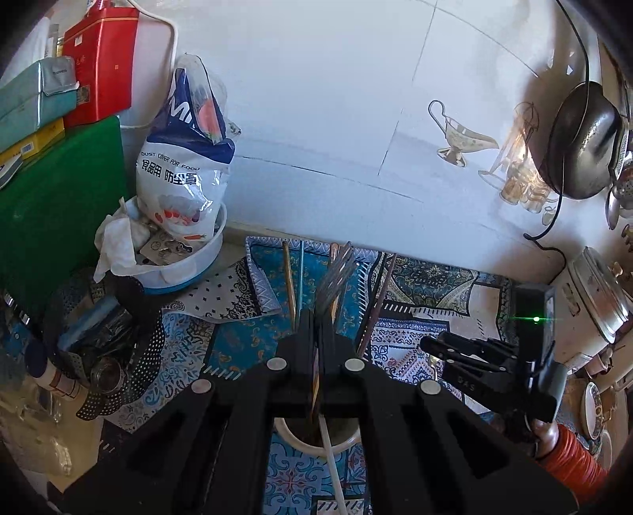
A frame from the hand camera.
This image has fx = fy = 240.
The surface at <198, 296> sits 0.32 m from the camera.
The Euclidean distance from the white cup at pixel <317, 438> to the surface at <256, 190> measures 0.35 m.
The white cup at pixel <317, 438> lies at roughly 0.18 m from the camera.
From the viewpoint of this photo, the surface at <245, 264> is 0.40 m away.
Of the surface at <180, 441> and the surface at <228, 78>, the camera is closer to the surface at <180, 441>.
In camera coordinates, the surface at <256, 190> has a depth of 0.37 m.
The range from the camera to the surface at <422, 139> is 0.29 m.
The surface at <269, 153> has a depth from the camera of 0.33 m.
